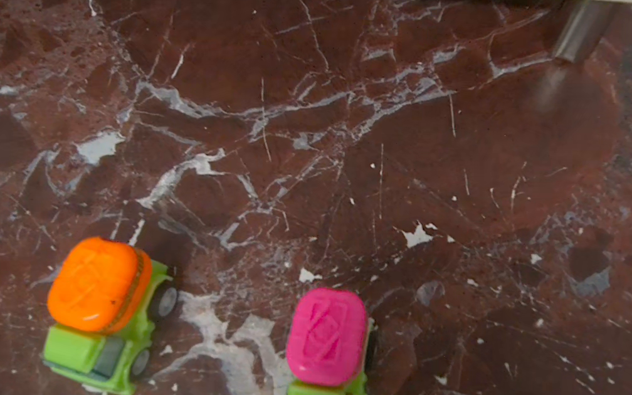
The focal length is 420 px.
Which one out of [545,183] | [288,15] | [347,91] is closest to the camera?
[545,183]

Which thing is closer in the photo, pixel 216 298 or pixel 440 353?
pixel 440 353

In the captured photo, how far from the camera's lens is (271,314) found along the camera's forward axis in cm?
18.6

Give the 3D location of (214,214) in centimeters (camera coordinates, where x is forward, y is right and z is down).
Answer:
(20.5, -4.3, 0.7)

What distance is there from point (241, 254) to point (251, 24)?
11.7 centimetres

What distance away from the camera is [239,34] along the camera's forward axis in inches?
9.25

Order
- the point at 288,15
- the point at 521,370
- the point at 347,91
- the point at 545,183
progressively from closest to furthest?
1. the point at 521,370
2. the point at 545,183
3. the point at 347,91
4. the point at 288,15

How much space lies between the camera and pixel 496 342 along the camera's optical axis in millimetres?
163

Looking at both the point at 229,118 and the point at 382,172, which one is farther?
the point at 229,118

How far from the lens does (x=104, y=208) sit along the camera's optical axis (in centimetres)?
21.6

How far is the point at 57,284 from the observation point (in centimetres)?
16.8

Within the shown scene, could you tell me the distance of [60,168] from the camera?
0.226m

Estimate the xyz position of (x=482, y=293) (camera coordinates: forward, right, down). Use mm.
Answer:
(170, 70, 38)

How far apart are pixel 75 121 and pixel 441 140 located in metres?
0.179

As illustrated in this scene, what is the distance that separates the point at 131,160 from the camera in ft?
0.726

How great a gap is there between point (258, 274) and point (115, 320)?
0.171 ft

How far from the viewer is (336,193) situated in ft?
0.645

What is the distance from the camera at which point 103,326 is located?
165 millimetres

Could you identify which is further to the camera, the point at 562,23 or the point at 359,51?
the point at 359,51

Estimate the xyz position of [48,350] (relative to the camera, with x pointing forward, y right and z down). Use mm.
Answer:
(168, -89, 49)

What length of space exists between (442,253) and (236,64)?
138 millimetres

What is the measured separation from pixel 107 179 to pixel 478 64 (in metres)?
0.186

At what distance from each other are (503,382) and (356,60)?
0.156m
